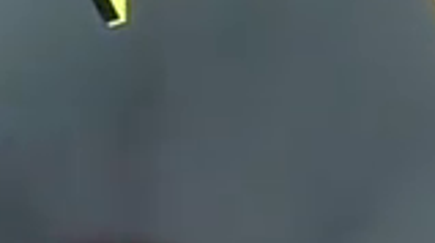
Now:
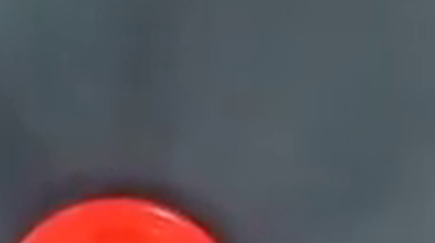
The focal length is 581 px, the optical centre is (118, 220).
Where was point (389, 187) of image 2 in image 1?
[368, 228]
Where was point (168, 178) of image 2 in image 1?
[158, 239]
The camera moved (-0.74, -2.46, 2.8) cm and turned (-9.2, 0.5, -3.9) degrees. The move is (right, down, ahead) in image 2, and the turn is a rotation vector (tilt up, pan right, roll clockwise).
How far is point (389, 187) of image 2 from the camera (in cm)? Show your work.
Match in image 1: (368, 228)
Lens distortion: too large to triangulate
Depth ≈ 40.2 cm
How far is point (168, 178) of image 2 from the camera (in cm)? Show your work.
Match in image 1: (158, 239)
Lens distortion: small
Corrected for the turn = (158, 239) rotated by (9.2, -0.5, 3.9) degrees = (155, 148)
Disparity in y = 148 - 178 = -30 px
Pixels from centre = 148 - 220 = -72 px
Depth = (focal length × move down - pixels from centre × move ahead) / disparity = (581 × (-2.46) - (-72) × 2.8) / (-30) = (-1429.26 - (-201.6)) / (-30) = -1227.66 / (-30) = 40.9 cm
